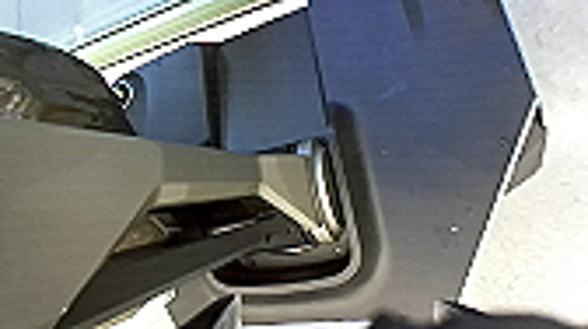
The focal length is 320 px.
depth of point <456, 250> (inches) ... 13
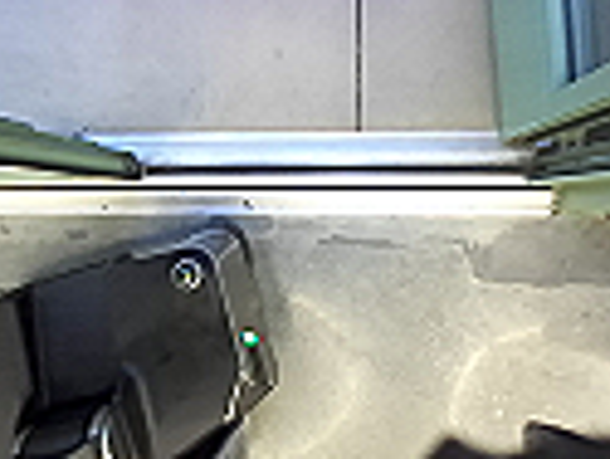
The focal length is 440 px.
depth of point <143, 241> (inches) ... 43
